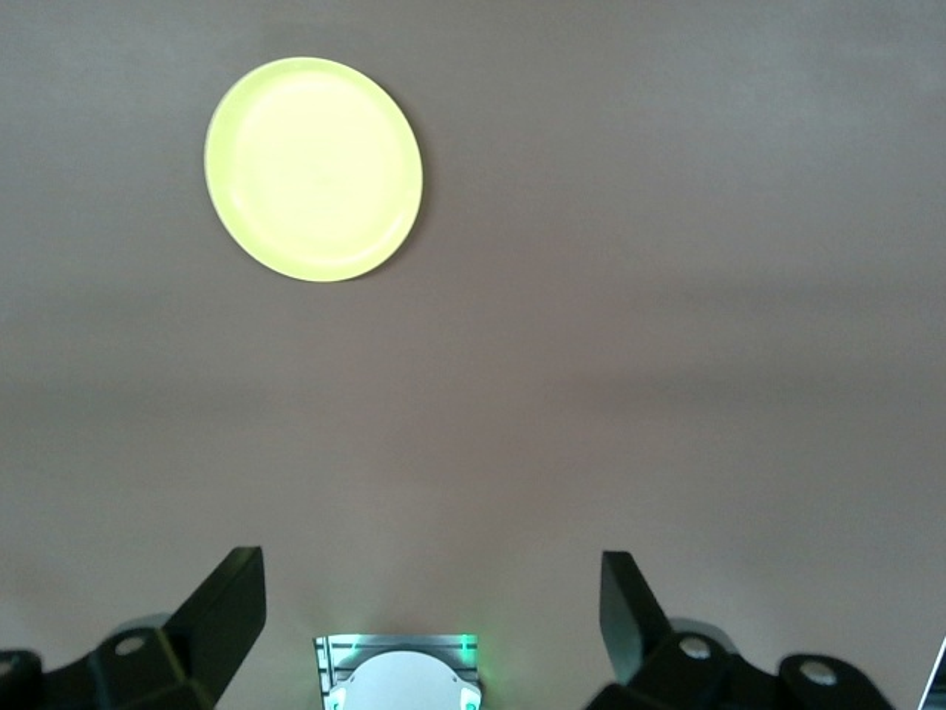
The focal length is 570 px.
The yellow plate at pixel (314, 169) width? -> The yellow plate at pixel (314, 169) is approximately 188 mm in width.
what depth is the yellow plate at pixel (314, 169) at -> The yellow plate at pixel (314, 169) appears at a camera distance of 505 mm.
